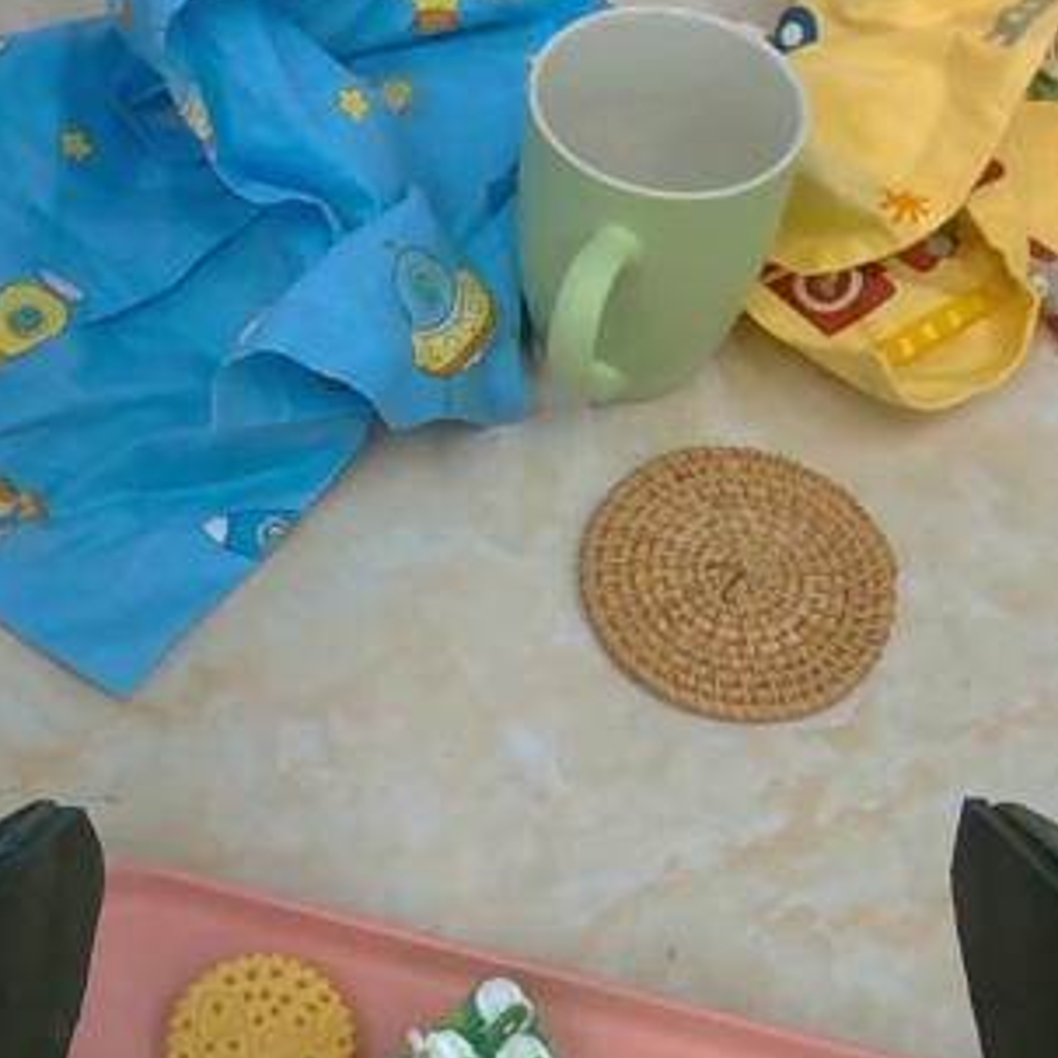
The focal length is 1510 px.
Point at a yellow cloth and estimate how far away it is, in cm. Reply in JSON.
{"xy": [1045, 33], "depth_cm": 48.8}
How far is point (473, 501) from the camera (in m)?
0.478
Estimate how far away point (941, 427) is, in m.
0.509
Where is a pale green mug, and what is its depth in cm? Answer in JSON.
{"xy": [665, 96], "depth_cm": 46.2}
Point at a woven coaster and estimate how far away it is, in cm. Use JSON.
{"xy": [738, 567], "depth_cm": 46.8}
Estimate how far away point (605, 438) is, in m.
0.496
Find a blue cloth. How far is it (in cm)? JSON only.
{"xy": [172, 211], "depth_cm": 50.5}
